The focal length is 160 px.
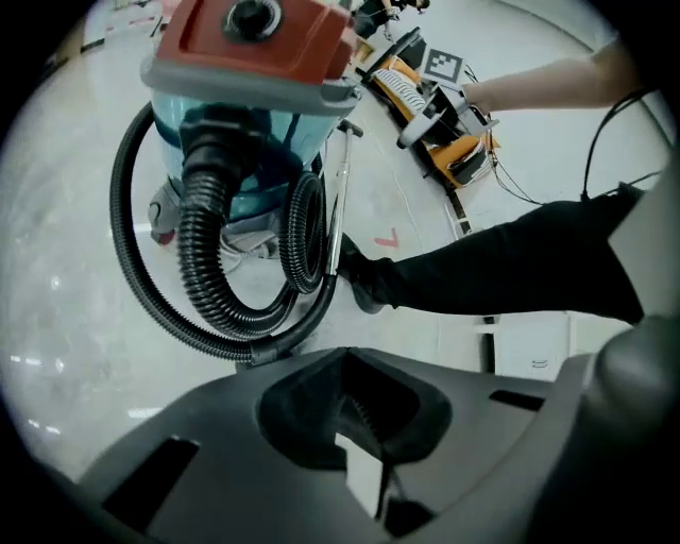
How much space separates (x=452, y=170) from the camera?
100.1 centimetres

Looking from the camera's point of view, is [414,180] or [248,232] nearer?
[248,232]

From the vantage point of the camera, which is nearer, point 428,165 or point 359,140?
point 359,140

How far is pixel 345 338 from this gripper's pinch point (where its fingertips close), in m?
0.381

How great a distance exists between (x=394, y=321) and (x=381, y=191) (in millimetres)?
621

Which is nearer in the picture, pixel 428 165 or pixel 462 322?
pixel 462 322

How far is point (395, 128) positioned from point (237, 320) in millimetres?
1971

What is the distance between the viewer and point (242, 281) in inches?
13.21

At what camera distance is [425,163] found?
1298 millimetres

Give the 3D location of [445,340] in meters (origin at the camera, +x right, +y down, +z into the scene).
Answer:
(0.587, 0.400, 0.794)

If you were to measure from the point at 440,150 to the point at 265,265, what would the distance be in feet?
4.569

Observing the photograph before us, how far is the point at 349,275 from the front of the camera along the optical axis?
47.7 cm

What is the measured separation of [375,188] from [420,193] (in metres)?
0.519

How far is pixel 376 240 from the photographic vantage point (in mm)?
633

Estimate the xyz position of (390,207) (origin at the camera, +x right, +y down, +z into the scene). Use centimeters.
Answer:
(23.4, -31.8, 75.6)

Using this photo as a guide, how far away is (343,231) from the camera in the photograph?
0.551 m

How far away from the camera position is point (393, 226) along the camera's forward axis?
2.392ft

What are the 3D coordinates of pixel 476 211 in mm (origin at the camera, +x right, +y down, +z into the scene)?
(1378, -616, 1334)

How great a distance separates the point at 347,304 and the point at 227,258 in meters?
0.354

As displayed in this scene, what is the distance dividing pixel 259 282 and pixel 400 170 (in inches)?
43.32

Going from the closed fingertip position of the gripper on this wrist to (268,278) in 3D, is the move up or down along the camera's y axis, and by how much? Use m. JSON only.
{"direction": "up", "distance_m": 0.035}

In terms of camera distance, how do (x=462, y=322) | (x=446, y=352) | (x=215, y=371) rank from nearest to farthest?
1. (x=215, y=371)
2. (x=446, y=352)
3. (x=462, y=322)

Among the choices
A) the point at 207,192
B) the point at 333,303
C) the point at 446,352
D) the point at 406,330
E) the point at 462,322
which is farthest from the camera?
the point at 462,322

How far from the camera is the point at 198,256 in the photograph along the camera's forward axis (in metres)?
0.104

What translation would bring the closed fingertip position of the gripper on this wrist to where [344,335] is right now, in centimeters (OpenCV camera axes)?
(-0.4, 13.8, 35.1)

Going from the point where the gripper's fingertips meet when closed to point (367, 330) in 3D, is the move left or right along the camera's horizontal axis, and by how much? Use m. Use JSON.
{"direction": "right", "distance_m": 0.070}

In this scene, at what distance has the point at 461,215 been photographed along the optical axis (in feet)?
4.668
